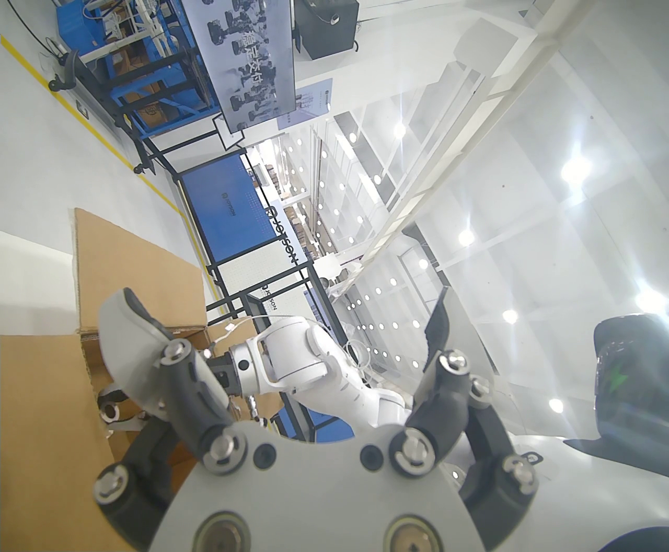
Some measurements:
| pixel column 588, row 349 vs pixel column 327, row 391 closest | Pixel column 327, row 391 |
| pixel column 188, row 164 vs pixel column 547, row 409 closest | Pixel column 188, row 164 |
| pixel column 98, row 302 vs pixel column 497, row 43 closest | Pixel column 98, row 302 |
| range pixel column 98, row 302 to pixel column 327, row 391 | 0.31 m |
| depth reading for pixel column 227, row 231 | 3.29 m |
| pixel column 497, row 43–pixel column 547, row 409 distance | 6.05 m |
